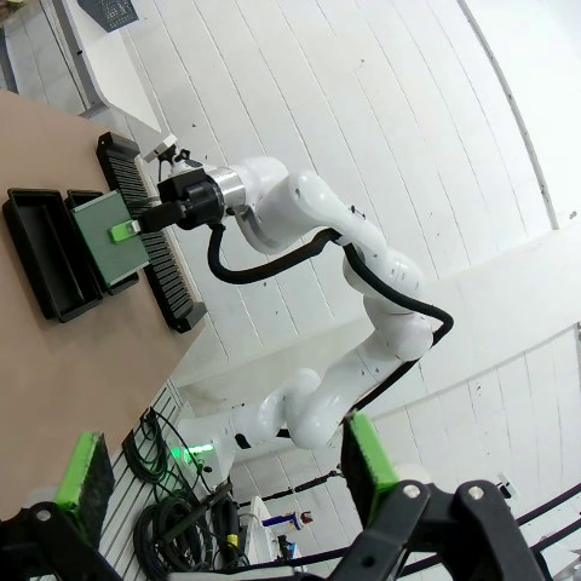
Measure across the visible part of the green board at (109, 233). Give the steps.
Physical size ~ 11.7 cm
Edges: (93, 200), (130, 274)
Size in pixels = sqrt((130 - 93)**2 + (274 - 200)**2) = 83 px
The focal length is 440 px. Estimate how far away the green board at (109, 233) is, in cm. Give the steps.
Depth = focal length * physical size / size in pixels = 440 * 11.7 / 83 = 62.0 cm
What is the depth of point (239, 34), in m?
1.970
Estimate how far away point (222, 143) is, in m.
2.099
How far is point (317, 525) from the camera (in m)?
2.427
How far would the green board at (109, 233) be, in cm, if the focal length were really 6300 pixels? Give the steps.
Depth = focal length * physical size / size in pixels = 6300 * 11.7 / 83 = 888.1 cm
